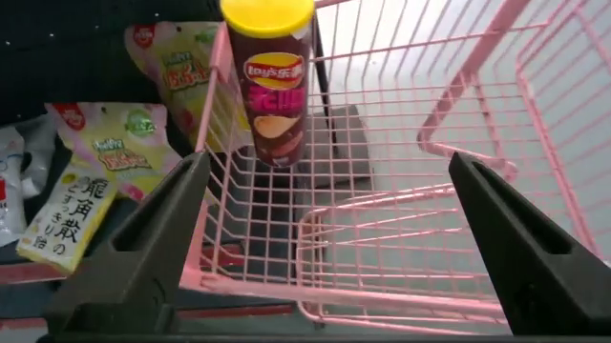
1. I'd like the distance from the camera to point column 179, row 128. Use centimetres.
54.9 cm or so.
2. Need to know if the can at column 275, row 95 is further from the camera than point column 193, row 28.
No.
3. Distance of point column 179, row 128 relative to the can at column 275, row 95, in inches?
My estimate is 12.5 in.
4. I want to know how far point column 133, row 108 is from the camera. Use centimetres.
That's 36.7 cm.
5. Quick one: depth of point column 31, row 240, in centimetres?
Around 50.6 cm.
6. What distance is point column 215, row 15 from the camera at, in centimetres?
Looks like 43.2 cm.
